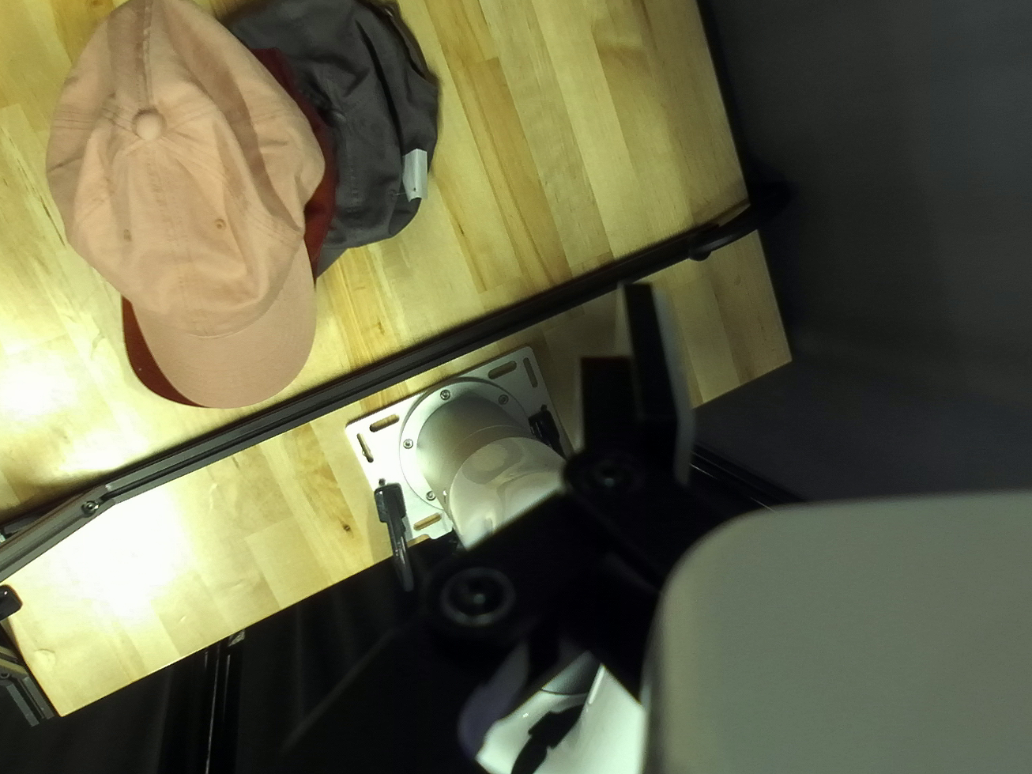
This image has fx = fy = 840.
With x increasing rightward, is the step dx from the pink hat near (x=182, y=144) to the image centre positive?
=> yes
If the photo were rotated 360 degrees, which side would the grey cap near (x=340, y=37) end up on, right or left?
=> left
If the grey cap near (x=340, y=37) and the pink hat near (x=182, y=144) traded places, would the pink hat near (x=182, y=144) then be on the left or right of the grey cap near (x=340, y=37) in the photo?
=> right
